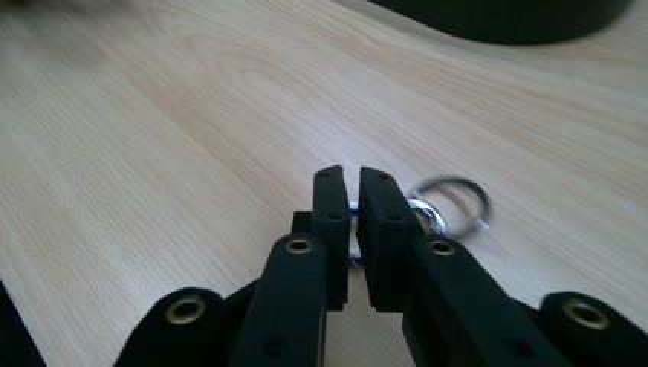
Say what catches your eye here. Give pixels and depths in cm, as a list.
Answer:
- shiny metal key clip [425,210]: 12.8 cm
- pale wood-grain bench [153,138]: 15.9 cm

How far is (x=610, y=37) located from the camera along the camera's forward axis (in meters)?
0.174

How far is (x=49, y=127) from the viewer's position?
16.8 centimetres

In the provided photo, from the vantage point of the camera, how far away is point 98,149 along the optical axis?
6.22 inches

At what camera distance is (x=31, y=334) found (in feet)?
0.379

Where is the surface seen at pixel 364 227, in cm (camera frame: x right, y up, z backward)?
(1.1, -1.2, -8.9)

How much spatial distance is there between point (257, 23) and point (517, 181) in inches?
6.57

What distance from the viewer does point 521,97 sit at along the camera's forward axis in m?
0.157

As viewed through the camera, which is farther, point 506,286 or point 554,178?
point 554,178

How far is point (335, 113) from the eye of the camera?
0.159 m

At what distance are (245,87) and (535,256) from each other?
0.150 m

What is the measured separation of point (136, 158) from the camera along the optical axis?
15.4 cm

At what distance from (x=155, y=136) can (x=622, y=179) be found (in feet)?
0.667

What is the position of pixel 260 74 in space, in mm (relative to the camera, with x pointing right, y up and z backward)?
(-34, 58, -177)

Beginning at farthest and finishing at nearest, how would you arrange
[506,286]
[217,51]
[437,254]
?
[217,51], [506,286], [437,254]

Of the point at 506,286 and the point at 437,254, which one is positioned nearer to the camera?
the point at 437,254

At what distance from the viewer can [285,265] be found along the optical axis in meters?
0.066

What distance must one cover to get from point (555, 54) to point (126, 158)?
0.719ft
